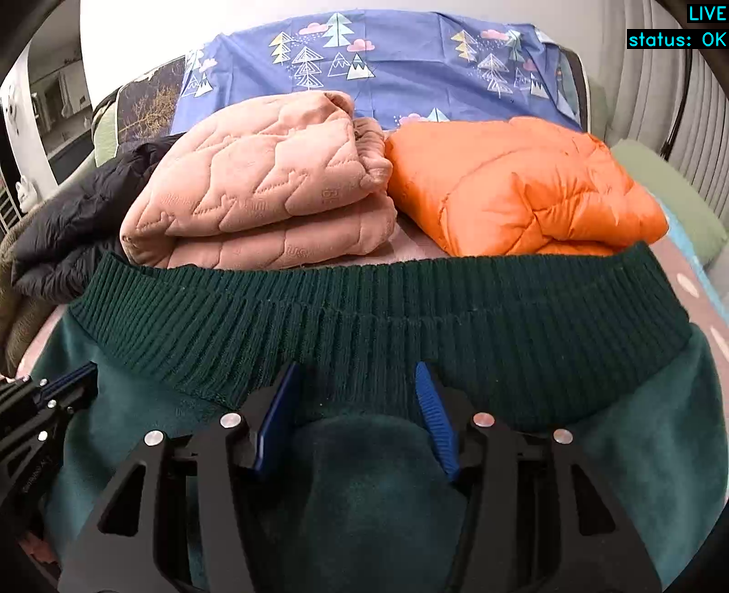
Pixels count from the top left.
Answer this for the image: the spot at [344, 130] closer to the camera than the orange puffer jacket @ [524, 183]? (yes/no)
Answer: No
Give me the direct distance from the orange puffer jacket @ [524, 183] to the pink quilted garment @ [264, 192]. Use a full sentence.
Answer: The vector from the orange puffer jacket @ [524, 183] to the pink quilted garment @ [264, 192] has a length of 16.5 centimeters.
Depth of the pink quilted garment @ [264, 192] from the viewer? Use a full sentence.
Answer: The camera sees the pink quilted garment @ [264, 192] at a depth of 16.0 centimeters.
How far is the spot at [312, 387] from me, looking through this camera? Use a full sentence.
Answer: The distance between the lens and the spot at [312, 387] is 11.6 centimeters.
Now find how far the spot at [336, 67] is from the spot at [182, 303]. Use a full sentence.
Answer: In the real scene, the spot at [182, 303] and the spot at [336, 67] are separated by 87.7 centimeters, point to point.
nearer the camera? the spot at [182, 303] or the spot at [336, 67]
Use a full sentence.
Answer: The nearer to the camera, of the spot at [182, 303] and the spot at [336, 67], is the spot at [182, 303].
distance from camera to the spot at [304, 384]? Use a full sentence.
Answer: In camera coordinates, the spot at [304, 384] has a depth of 11.7 centimeters.
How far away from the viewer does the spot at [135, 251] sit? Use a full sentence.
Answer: In this image, the depth of the spot at [135, 251] is roughly 16.3 centimeters.
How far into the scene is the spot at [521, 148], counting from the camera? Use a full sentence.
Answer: The distance between the lens and the spot at [521, 148] is 17.3 centimeters.
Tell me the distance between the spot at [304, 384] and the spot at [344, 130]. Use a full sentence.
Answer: The distance of the spot at [304, 384] from the spot at [344, 130] is about 16.9 centimeters.
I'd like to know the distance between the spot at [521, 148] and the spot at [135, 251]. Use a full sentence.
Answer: The segment joining the spot at [521, 148] and the spot at [135, 251] has a length of 31.6 centimeters.
